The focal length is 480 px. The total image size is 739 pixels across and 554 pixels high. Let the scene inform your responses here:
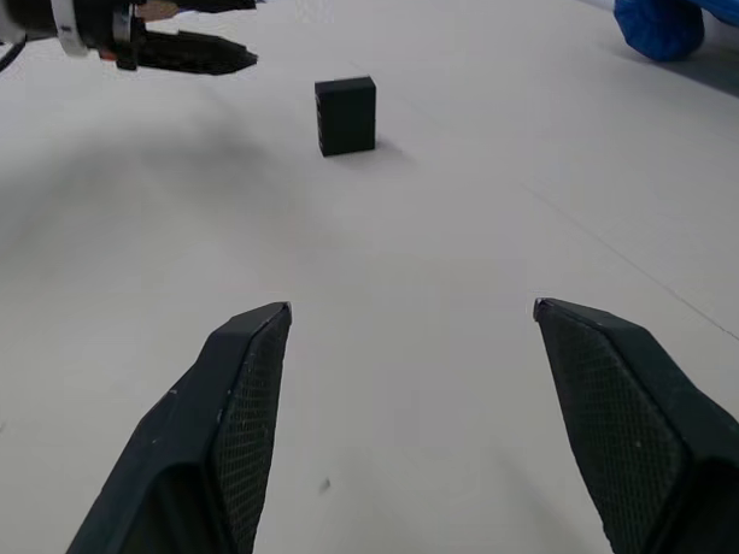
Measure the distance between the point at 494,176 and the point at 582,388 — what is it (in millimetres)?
304

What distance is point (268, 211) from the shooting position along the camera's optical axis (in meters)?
0.331

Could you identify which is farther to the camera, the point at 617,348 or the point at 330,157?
the point at 330,157

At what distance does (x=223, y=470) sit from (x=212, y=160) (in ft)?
1.150

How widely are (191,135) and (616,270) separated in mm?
342

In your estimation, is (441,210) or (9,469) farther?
(441,210)

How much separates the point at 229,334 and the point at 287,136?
0.352 m

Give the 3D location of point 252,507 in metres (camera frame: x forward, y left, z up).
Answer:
(0.073, 0.018, -0.036)

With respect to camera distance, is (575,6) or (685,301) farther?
(575,6)

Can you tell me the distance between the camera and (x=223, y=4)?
32.3 cm

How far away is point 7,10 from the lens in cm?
28.4

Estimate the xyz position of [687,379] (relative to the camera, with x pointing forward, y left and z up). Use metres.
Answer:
(0.067, -0.045, -0.015)

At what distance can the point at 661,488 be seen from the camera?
0.061 meters

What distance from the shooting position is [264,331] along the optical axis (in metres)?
0.081

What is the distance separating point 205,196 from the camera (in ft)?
1.119

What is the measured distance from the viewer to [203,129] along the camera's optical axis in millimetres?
408

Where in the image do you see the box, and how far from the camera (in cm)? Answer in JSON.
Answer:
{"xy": [345, 113], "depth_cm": 35.6}

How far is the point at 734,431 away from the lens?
0.059 metres
